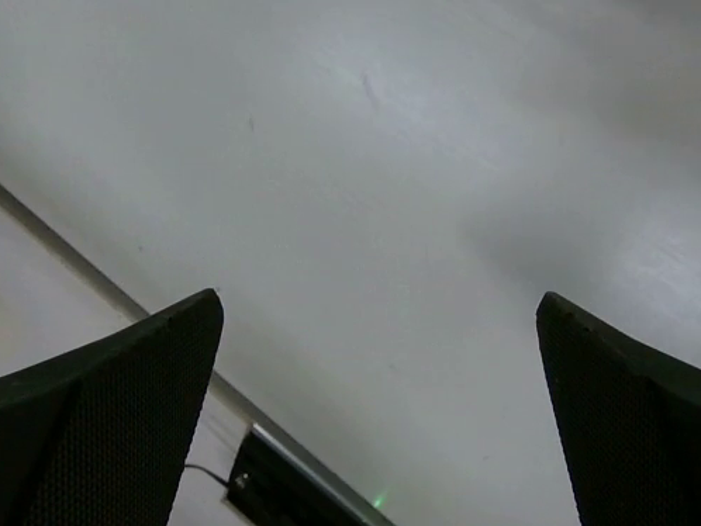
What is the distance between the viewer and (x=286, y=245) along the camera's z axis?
0.969ft

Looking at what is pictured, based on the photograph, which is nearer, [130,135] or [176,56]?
[176,56]

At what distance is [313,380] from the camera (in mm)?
338

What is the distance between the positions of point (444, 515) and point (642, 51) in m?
0.273

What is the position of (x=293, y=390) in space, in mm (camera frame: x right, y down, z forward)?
(-35, 79, 355)

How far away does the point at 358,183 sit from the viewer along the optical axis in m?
0.248

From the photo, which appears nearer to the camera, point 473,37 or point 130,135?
point 473,37

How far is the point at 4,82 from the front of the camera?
1.258 feet

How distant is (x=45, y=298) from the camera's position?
0.495 metres

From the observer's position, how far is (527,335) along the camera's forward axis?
23.4 centimetres

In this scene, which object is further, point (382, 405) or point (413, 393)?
point (382, 405)

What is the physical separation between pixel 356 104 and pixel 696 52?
0.127 m

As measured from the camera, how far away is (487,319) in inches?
9.55

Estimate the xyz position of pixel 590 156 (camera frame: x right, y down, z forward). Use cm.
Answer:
(8.4, -3.7, 18.4)

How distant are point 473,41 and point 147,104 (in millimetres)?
196

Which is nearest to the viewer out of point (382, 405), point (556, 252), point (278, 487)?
point (556, 252)

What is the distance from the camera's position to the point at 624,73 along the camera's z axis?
0.544ft

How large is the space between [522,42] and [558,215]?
0.211 feet

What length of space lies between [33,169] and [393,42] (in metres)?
0.323

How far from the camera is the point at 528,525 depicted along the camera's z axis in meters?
0.289

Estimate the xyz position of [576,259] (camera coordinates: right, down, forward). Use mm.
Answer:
(86, -1, 205)

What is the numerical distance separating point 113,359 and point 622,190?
164mm

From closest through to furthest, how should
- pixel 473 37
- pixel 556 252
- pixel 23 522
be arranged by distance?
pixel 23 522, pixel 473 37, pixel 556 252
